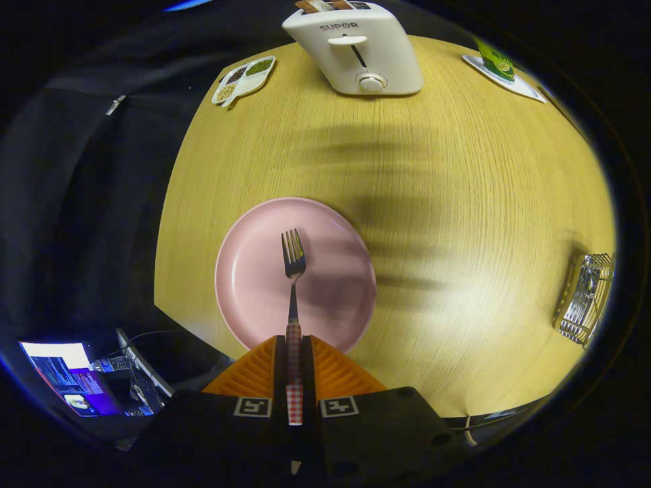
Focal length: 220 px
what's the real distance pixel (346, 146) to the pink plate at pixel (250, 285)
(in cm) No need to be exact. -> That's roughly 23 centimetres.
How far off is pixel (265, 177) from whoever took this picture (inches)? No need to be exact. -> Maybe 11 inches.
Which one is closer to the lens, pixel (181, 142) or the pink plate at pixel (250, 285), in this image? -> The pink plate at pixel (250, 285) is nearer the lens.
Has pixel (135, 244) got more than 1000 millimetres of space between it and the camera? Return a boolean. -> False
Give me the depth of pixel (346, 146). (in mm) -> The depth is 249 millimetres.
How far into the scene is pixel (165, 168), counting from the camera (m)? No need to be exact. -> 0.67 metres from the camera.
